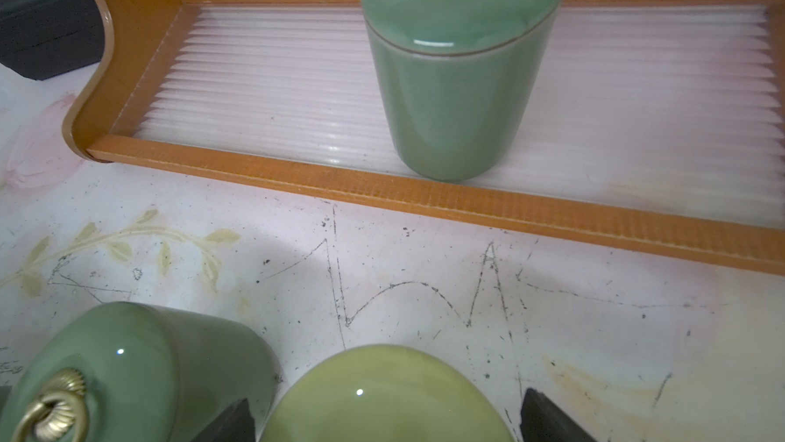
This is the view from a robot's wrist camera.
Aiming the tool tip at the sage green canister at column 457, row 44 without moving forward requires 0.025 m right and 0.101 m up.
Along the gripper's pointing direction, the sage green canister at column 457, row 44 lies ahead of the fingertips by 0.060 m.
